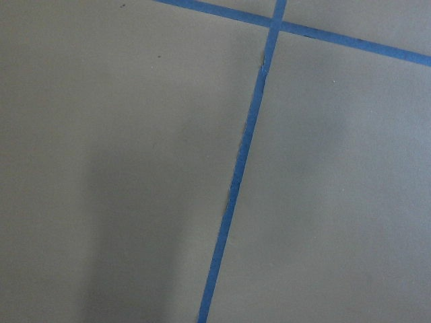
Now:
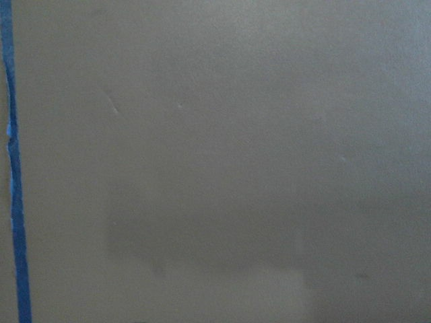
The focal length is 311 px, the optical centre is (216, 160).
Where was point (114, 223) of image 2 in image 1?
out of view
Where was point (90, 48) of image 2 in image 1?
out of view
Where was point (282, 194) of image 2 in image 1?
[5, 260]
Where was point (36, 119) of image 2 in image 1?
out of view
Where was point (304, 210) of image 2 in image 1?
[13, 273]
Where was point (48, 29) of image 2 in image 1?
out of view
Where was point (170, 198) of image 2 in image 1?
out of view
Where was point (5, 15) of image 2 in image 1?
out of view
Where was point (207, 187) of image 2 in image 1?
out of view
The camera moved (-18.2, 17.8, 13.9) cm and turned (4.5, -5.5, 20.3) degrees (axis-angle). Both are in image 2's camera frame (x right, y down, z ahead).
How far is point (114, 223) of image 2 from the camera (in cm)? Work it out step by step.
Same point in image 1: out of view, so can't triangulate
Depth ≈ 21.3 cm
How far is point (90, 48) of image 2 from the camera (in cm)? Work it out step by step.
Same point in image 1: out of view, so can't triangulate
Depth ≈ 21.9 cm
